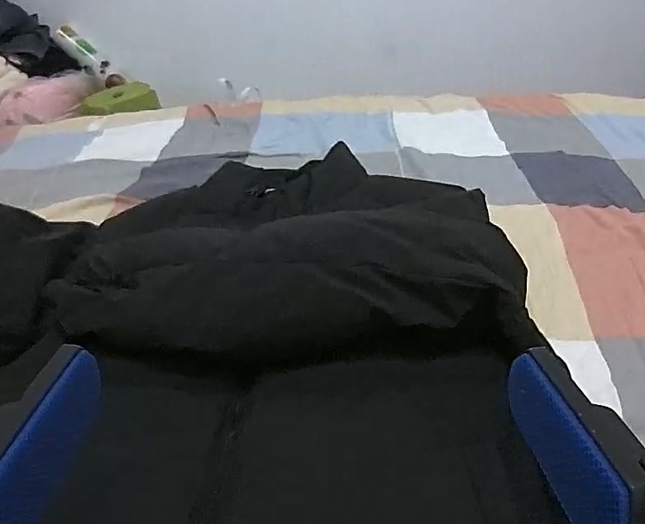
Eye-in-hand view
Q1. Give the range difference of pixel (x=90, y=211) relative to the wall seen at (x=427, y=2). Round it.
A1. -90 cm

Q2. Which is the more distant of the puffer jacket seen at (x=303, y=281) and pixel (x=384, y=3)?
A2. pixel (x=384, y=3)

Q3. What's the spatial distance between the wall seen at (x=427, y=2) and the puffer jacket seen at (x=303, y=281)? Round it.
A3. 155 cm

